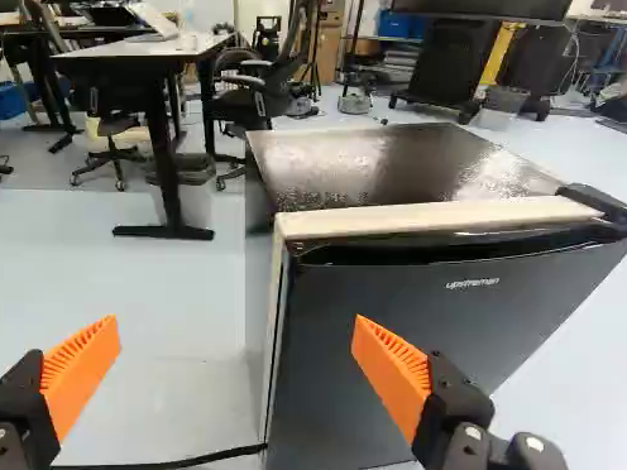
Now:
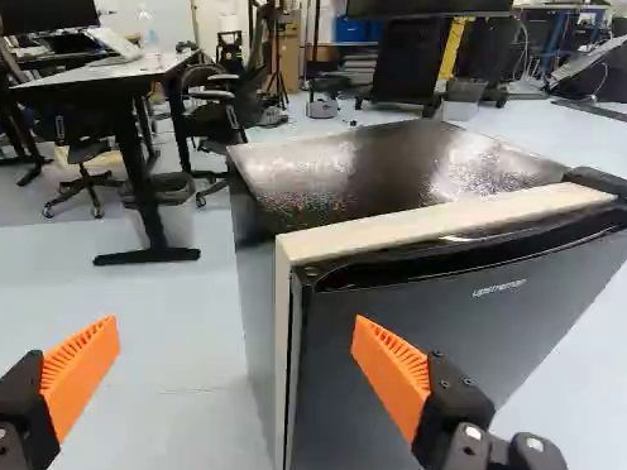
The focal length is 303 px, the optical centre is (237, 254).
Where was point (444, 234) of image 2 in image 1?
[428, 228]
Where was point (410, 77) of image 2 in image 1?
[449, 80]
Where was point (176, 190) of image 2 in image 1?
[197, 170]
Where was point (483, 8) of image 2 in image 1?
[535, 15]
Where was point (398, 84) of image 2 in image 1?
[437, 85]
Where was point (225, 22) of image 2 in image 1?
[266, 6]
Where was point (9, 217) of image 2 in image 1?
[38, 181]
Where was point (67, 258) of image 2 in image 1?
[87, 227]
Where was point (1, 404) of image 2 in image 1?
on the gripper
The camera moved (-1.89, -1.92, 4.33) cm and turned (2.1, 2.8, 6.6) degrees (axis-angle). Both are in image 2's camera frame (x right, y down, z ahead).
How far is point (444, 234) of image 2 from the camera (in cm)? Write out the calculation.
In image 1: (428, 228)
Lens distortion: small
With the camera's turn undone = (428, 228) rotated by (-2.1, -2.8, -6.6) degrees = (404, 219)
Shift in x = 404 - 444 = -40 px
Pixels from centre = 404 - 237 = 167 px
Depth = (focal length × move right - pixels from centre × move ahead) / shift = (303 × (-1.89) - 167 × 4.33) / (-40) = (-572.67 - 723.11) / (-40) = -1295.78 / (-40) = 32.4 cm
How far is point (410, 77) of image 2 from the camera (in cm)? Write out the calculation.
In image 1: (449, 80)
Lens distortion: small
With the camera's turn undone = (449, 80) rotated by (-2.1, -2.8, -6.6) degrees = (404, 78)
Shift in x = 404 - 410 = -6 px, too small to triangulate
Depth by eye ≈ 332.3 cm
